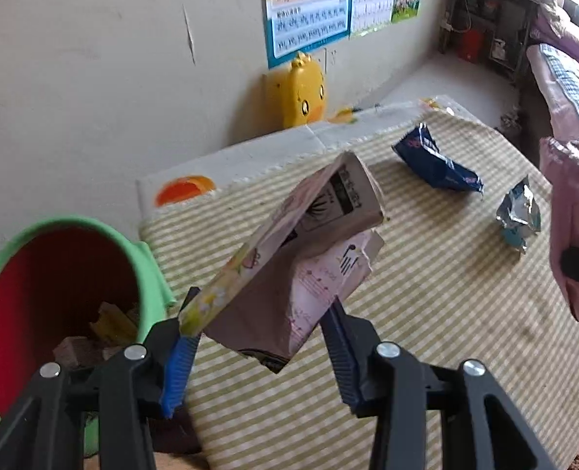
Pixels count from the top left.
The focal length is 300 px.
Estimate how far from the lens the spot at pixel (x=347, y=133) is. Report lengths in cm. -> 37.5
how far is it the spot at pixel (x=393, y=102) to the spot at pixel (x=347, y=133)
Report lengths in cm. -> 109.5
camera distance: the spot at pixel (x=259, y=448) less than the spot at pixel (x=180, y=279)? (yes/no) -> Yes.
